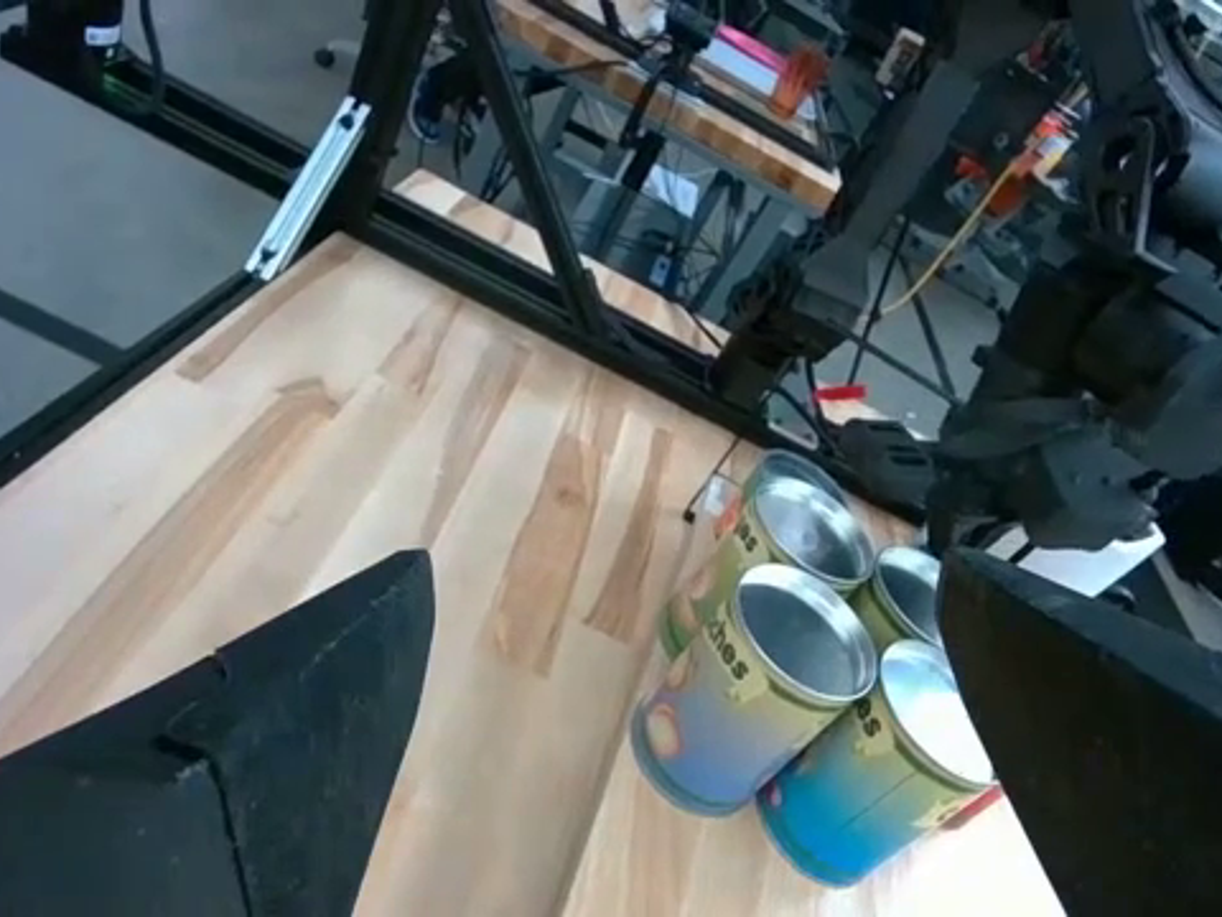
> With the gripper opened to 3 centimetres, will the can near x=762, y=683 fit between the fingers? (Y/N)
N
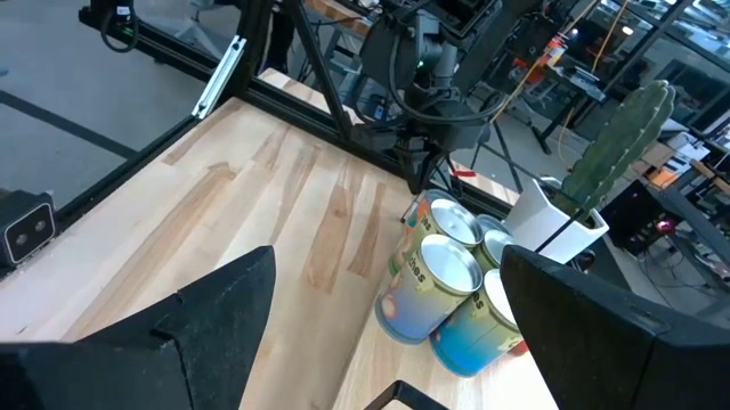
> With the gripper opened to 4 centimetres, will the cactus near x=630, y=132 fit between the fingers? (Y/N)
N
